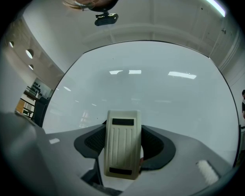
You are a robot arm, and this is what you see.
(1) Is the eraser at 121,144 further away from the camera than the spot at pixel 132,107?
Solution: Nope
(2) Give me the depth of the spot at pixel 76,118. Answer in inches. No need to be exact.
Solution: 6 inches
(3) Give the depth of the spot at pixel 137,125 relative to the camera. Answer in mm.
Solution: 89 millimeters
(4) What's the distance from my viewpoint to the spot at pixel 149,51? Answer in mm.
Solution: 220 millimeters
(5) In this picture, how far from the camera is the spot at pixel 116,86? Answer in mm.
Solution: 167 millimeters
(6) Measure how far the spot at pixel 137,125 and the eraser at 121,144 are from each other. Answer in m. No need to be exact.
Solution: 0.04 meters
